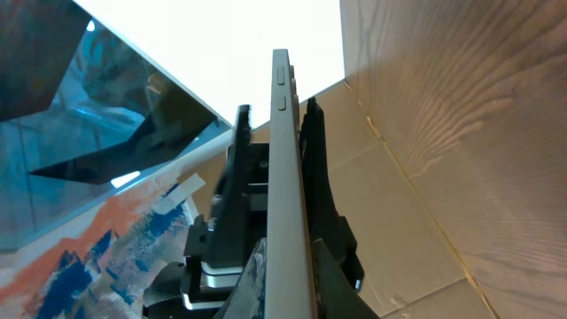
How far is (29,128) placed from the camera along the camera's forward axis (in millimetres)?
590

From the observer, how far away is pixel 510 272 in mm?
458

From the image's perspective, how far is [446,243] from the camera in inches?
27.78

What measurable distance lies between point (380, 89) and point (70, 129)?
27.00 inches

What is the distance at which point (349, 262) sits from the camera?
15.8 cm

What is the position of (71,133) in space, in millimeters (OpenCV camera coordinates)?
(-477, -56, 649)

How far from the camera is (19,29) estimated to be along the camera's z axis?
0.42m

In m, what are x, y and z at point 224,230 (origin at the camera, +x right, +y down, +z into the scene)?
(-0.025, 0.033, 0.130)

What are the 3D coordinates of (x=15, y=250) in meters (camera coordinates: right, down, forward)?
(-0.896, 0.311, 0.962)

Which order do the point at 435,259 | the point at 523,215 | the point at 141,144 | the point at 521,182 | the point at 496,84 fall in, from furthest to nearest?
the point at 141,144
the point at 435,259
the point at 523,215
the point at 521,182
the point at 496,84

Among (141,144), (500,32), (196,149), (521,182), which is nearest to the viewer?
(500,32)

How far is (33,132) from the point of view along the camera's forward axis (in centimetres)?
60.1

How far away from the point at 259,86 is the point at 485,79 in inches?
19.50

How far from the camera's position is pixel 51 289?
899 millimetres

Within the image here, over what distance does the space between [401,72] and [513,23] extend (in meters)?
0.24

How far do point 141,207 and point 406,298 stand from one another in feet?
2.60

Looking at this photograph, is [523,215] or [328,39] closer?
[523,215]

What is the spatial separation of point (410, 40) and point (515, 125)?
0.17m

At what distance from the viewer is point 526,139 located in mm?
273

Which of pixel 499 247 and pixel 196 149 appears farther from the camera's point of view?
pixel 196 149

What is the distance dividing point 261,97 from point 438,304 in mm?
671

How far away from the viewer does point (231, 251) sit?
13.1 cm

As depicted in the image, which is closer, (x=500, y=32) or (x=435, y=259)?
(x=500, y=32)
